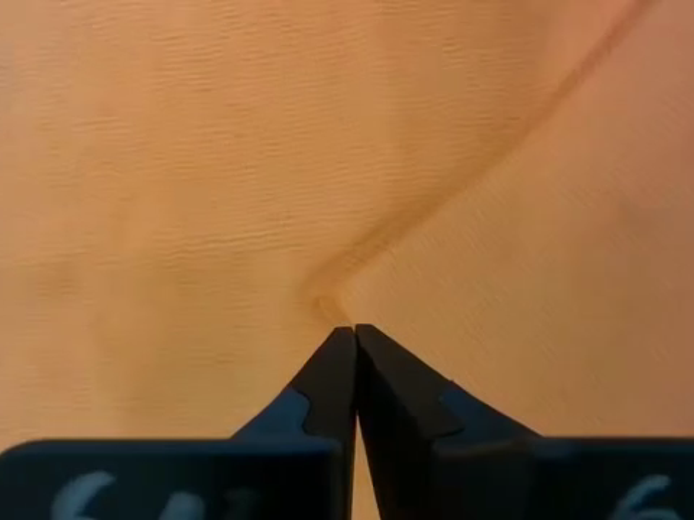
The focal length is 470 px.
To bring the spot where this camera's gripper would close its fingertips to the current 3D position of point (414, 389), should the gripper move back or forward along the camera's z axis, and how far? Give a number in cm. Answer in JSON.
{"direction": "back", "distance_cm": 3.6}

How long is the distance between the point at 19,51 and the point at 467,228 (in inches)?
6.13

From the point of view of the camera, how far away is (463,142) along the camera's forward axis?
153 millimetres

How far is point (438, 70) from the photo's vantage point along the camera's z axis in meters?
0.153

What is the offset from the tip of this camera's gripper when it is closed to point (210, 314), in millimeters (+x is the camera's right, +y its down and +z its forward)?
(-44, -3, 36)

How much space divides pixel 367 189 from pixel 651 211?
8.9 cm

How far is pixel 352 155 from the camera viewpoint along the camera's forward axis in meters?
0.150

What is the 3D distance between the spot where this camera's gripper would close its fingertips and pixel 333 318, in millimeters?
39

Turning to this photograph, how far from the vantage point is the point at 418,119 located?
15.2 cm

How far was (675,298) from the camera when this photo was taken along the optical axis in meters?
0.155

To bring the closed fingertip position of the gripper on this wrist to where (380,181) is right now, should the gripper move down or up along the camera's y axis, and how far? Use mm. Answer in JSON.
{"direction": "up", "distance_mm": 45}

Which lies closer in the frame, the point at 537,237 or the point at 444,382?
the point at 444,382

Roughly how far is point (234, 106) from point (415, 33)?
0.205 feet

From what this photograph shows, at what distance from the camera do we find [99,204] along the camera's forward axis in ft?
0.472

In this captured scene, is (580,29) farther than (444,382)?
Yes

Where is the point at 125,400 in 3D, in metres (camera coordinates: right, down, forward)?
(-0.071, 0.045, 0.143)

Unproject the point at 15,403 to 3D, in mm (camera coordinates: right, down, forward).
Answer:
(-107, 46, 141)

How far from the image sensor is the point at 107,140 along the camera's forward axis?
0.145 m

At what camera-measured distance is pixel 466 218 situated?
0.501ft

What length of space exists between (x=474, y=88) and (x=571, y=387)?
3.93 inches

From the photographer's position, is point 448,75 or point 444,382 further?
point 448,75

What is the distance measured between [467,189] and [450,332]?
0.150 ft

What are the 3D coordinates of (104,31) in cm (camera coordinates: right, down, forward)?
(-7.8, -7.4, 14.5)

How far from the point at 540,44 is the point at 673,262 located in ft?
0.266

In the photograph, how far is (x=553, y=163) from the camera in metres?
0.155
